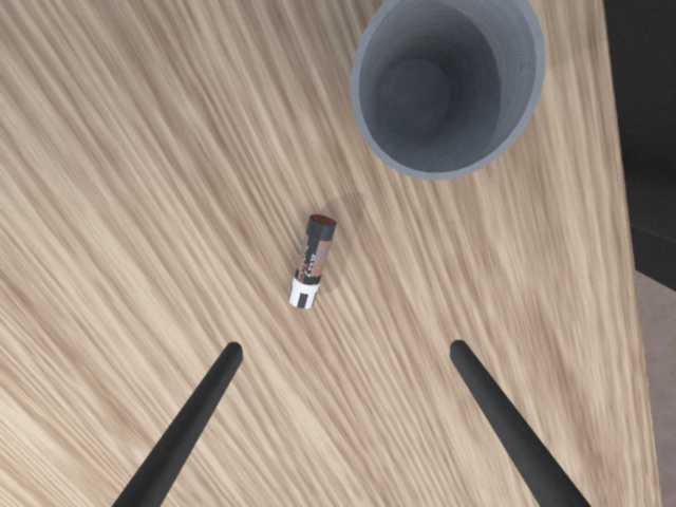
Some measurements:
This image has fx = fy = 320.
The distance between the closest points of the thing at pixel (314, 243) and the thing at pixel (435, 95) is 6.0 cm.
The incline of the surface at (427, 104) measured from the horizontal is 0°.
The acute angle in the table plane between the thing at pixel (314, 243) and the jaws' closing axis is 73°.
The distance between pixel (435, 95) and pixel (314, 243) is 11.2 cm.
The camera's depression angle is 68°.
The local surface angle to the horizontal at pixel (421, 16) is 83°.
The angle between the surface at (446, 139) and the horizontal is 83°.
